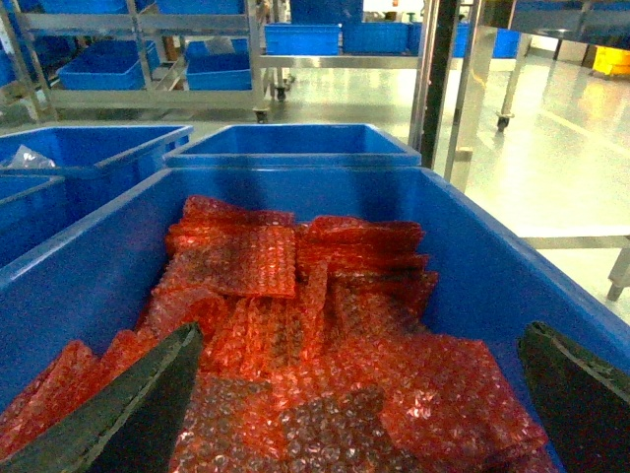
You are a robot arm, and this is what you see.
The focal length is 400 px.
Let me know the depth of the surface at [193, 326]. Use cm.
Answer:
Around 9.5 cm.
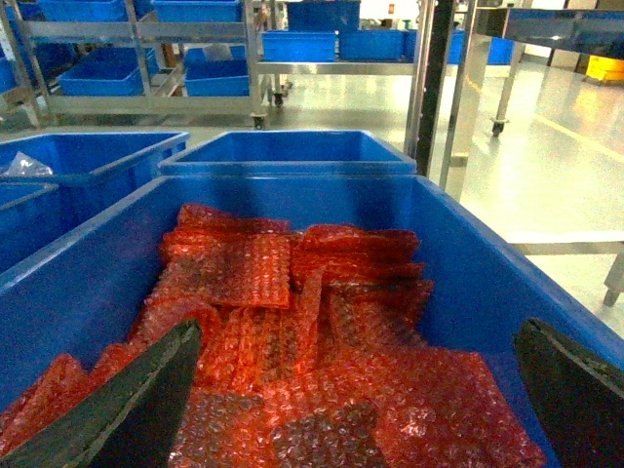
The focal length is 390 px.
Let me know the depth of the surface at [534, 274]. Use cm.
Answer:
Around 25.1 cm.
